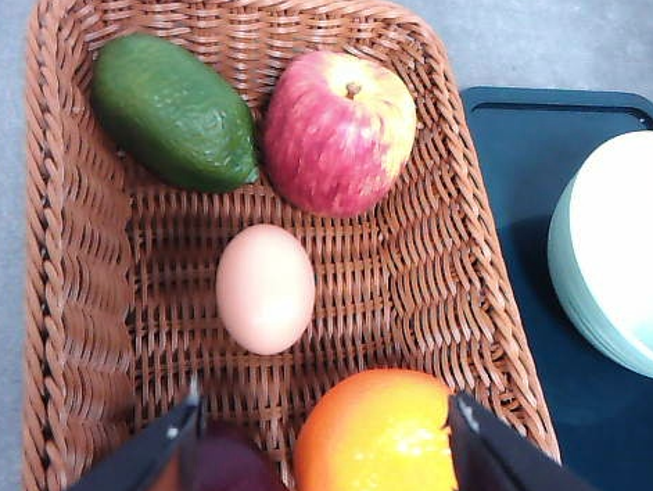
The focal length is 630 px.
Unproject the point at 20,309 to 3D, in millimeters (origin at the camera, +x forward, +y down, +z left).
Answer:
(282, 29, 136)

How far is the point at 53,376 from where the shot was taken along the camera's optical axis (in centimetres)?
21.5

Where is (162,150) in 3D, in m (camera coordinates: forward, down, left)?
(0.278, -0.042, 0.072)

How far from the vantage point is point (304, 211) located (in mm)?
311

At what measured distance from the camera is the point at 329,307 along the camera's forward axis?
311mm

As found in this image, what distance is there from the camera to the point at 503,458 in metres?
0.097

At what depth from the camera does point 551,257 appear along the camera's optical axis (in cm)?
32.2

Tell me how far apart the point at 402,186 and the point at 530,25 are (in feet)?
0.662

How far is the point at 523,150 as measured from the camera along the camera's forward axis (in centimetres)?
39.9

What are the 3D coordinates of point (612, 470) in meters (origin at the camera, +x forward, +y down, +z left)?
(0.326, 0.118, -0.149)

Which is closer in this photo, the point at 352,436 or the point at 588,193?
the point at 352,436

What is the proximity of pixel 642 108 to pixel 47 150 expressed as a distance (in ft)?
1.243

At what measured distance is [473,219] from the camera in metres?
0.292

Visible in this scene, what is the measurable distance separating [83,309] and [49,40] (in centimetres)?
11.5

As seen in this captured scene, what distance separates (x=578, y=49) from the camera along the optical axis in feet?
1.495

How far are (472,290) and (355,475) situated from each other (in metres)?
0.103

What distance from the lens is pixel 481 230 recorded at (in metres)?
0.290

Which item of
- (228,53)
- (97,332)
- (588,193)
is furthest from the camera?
(588,193)

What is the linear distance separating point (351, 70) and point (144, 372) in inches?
6.47

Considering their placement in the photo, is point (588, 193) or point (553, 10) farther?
point (553, 10)

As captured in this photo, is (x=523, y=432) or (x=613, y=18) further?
(x=613, y=18)

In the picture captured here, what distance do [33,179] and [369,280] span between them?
162 mm

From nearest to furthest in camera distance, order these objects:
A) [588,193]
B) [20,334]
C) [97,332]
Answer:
[97,332], [20,334], [588,193]
